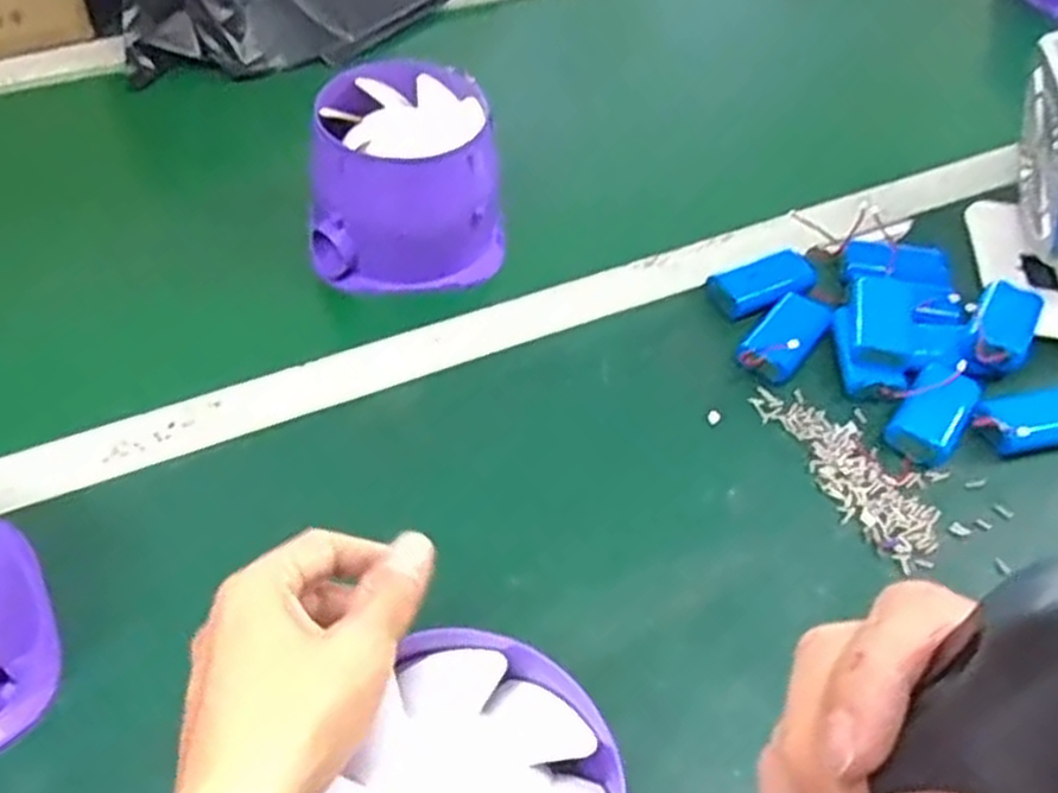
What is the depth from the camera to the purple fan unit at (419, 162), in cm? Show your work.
Opposite edges: (407, 59), (407, 295)
True size across the line of sight: about 16.3 cm
Size in the image = 295 - 59 = 236 px
Focal length: about 900 px
Distance = focal length * true size / size in the image = 900 * 16.3 / 236 = 62.2 cm
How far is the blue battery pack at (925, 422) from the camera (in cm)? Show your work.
Opposite edges: (963, 372), (906, 459)
True size across the line of sight: about 6.3 cm
Size in the image = sqrt((963 - 906)^2 + (459 - 372)^2) = 104 px
Distance = focal length * true size / size in the image = 900 * 6.3 / 104 = 54.5 cm
